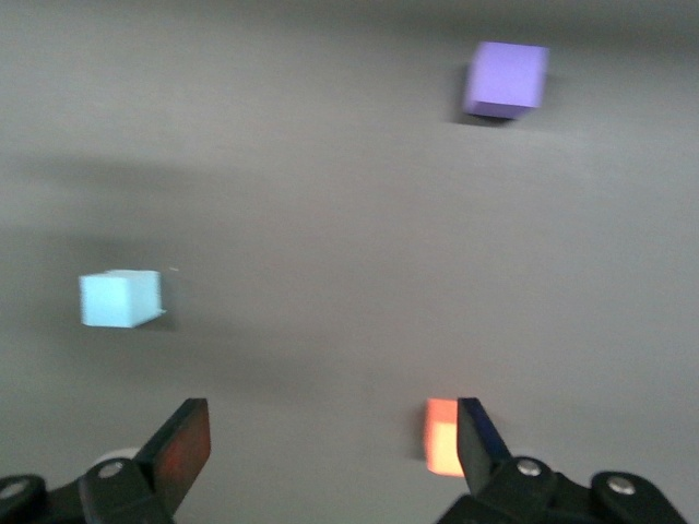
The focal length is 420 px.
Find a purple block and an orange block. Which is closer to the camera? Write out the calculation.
Purple block: pixel (505, 80), depth ~ 43.8 cm
Orange block: pixel (442, 437), depth ~ 49.3 cm
Compare the depths: 43.8 < 49.3
Closer: purple block
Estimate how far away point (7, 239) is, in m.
0.56
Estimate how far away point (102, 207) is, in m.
0.55
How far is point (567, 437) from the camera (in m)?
0.53
